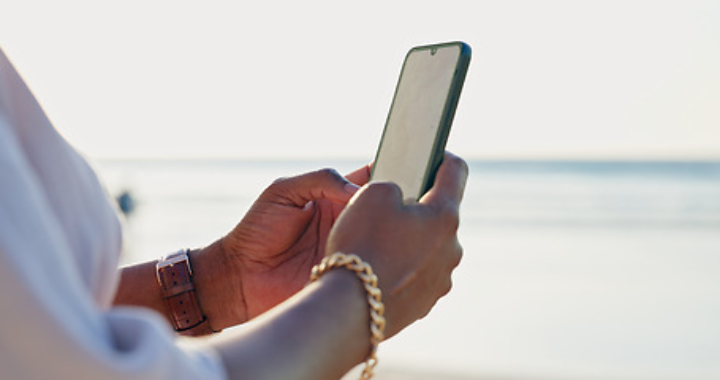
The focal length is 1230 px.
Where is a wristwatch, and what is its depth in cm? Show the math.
Location: (181, 295)
Endpoints: (168, 255), (195, 334)
Size in pixels = sqrt((195 - 168)**2 + (334 - 255)**2) = 83 px
Actual size ~ 6.1 cm
Depth = focal length * actual size / size in pixels = 1230 * 6.1 / 83 = 90.4 cm
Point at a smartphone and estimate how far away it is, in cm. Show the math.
Location: (421, 117)
Endpoints: (404, 200), (445, 43)
Size in pixels = sqrt((445 - 404)**2 + (200 - 43)**2) = 162 px
Actual size ~ 11.2 cm
Depth = focal length * actual size / size in pixels = 1230 * 11.2 / 162 = 85.0 cm
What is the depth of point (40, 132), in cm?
60.0
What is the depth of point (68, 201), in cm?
58.7
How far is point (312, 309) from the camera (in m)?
0.622
